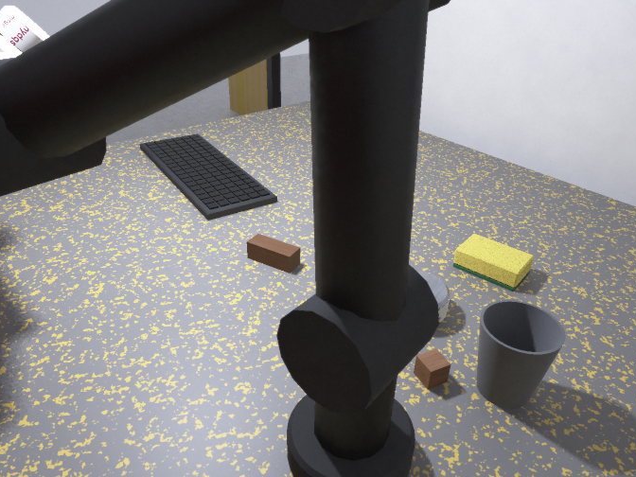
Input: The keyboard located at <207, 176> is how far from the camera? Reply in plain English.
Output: Somewhere near 0.949 m.
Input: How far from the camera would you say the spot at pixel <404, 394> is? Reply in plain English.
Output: Around 0.538 m.
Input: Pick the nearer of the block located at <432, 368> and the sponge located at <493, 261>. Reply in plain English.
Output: Going with the block.
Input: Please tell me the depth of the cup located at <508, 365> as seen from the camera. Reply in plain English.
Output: That's 0.486 m.
